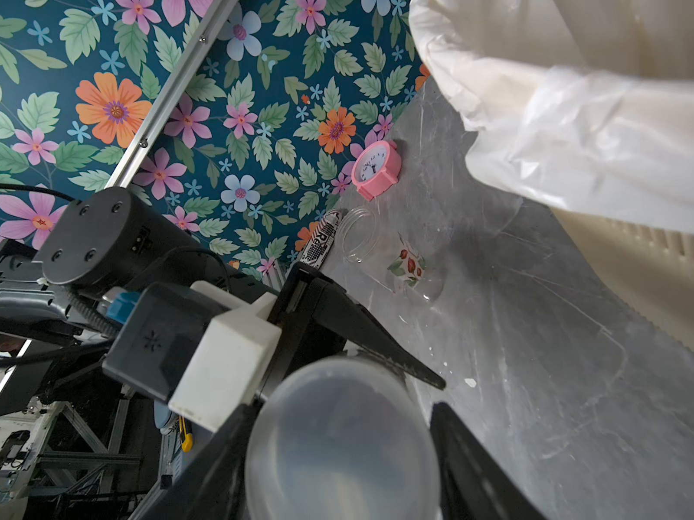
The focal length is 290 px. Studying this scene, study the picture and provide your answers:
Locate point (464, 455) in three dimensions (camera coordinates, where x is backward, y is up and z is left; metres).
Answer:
(-0.074, -0.045, -0.029)

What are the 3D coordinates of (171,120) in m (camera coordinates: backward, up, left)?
(-0.554, 0.259, 0.348)

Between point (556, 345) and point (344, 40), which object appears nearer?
point (556, 345)

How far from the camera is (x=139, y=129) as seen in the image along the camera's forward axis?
53.0 cm

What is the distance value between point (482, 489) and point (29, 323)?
0.385 metres

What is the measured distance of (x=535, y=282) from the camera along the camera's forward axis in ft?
1.153

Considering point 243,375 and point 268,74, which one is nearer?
point 243,375

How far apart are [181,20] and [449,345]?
0.654 meters

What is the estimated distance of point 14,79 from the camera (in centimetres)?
43.5

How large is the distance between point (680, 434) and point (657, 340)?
6.8 cm

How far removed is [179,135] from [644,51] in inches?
26.15

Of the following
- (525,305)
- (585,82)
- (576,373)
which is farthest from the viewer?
(525,305)

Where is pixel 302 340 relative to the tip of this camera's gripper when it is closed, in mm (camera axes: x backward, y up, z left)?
(-74, 5, 22)

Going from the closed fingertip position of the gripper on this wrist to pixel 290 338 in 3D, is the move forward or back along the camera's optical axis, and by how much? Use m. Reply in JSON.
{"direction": "forward", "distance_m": 0.075}

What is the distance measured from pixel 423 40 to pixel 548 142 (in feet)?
0.262

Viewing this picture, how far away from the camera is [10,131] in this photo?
0.459 meters

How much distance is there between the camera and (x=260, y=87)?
59.6 centimetres

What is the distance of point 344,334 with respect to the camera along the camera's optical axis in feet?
0.554

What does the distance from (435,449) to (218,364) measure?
0.069 m

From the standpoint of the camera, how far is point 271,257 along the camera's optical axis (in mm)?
792

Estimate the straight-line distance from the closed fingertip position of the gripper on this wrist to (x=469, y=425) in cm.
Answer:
30.4

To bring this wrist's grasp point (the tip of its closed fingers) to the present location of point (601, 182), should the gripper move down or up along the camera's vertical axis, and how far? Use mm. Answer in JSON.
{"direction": "up", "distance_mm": 68}

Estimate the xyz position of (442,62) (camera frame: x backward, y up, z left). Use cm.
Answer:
(-11.8, 7.5, -3.8)

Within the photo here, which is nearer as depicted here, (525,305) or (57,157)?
(525,305)

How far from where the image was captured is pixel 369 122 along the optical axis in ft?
2.411

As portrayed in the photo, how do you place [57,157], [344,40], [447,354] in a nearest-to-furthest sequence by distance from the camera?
[447,354] → [57,157] → [344,40]

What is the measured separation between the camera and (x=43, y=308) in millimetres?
251
